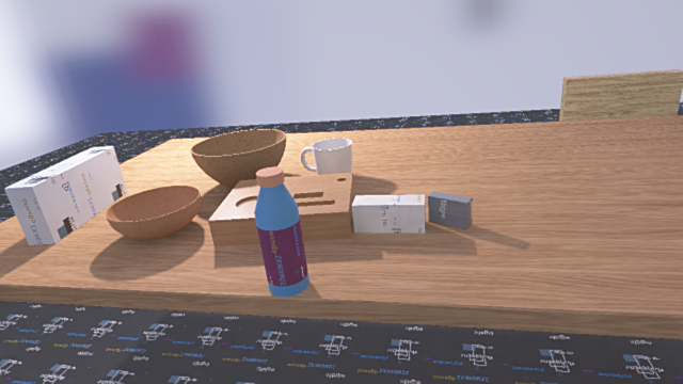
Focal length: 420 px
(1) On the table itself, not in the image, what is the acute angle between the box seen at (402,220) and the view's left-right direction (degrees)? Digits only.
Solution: 11
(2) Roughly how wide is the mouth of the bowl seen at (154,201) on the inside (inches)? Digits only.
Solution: 6
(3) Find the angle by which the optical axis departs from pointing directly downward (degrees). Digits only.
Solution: 68
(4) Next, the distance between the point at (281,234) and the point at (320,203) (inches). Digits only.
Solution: 7
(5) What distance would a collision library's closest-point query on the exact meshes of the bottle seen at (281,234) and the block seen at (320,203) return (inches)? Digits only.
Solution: 3
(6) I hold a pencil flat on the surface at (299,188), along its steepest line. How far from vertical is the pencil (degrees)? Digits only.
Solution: 89
